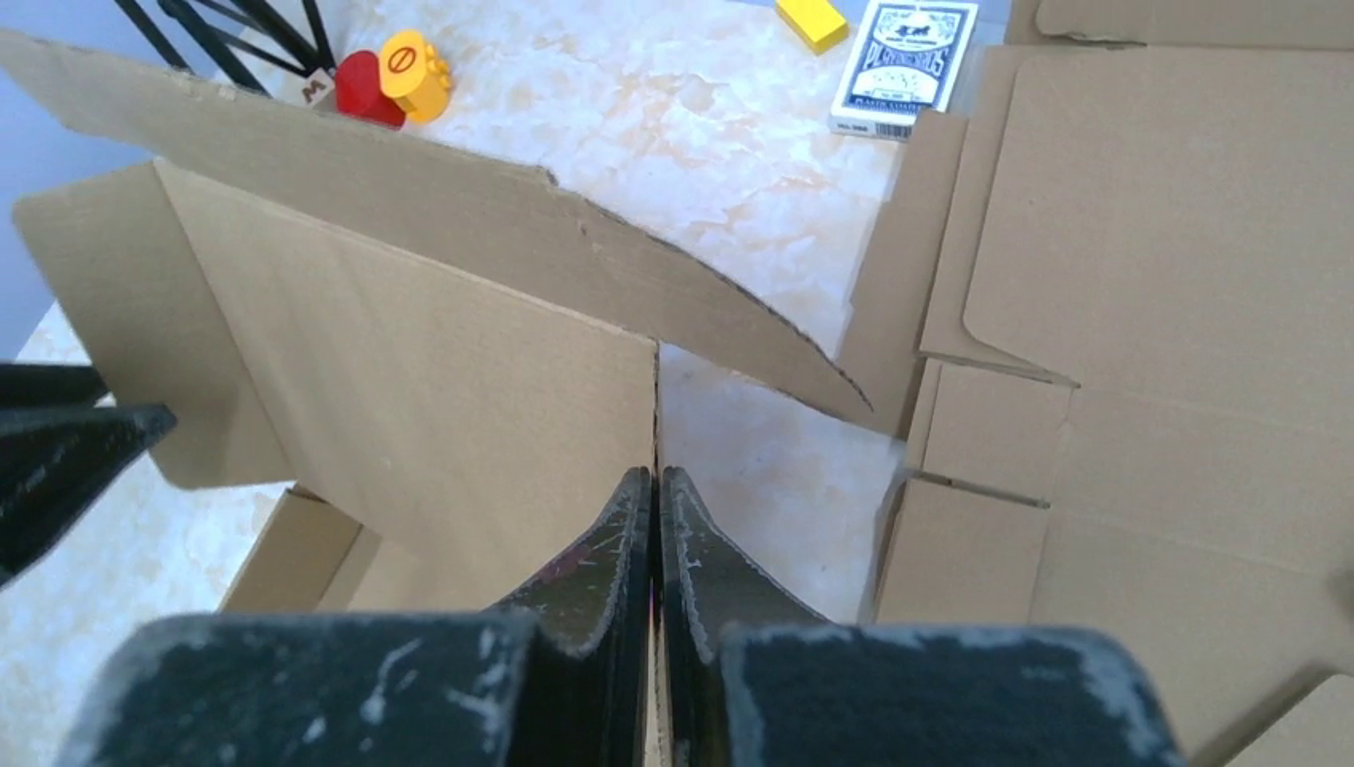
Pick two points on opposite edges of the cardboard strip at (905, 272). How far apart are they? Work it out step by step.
Physical size: about 3.7 cm
Opposite edges: (862, 265), (933, 277)
Apparent size = sqrt((933 - 862)^2 + (277 - 265)^2) = 72 px
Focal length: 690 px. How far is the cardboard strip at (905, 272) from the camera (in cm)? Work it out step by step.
Distance = focal length * physical size / apparent size = 690 * 3.7 / 72 = 35.5 cm
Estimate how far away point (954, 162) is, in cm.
36.7
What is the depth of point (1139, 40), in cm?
34.3
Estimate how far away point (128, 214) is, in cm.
25.9
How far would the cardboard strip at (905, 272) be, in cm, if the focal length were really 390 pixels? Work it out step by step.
Distance = focal length * physical size / apparent size = 390 * 3.7 / 72 = 20.0 cm
